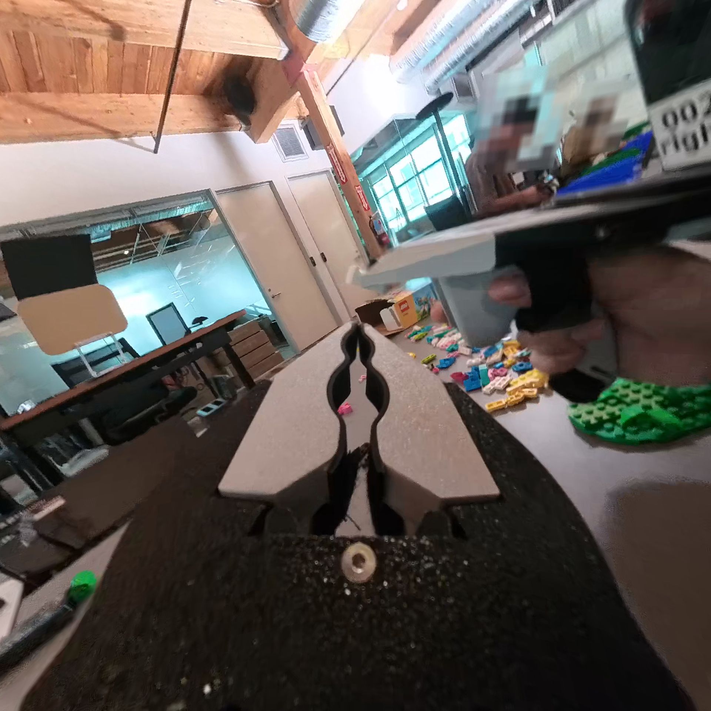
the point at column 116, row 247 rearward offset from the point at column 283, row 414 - 321cm
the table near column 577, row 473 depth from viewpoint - 18cm
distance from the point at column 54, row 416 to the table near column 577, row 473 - 176cm
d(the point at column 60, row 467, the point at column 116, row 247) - 241cm
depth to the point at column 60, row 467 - 314cm
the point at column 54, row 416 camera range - 124cm
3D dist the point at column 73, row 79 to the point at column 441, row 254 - 457cm
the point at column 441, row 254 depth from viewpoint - 13cm
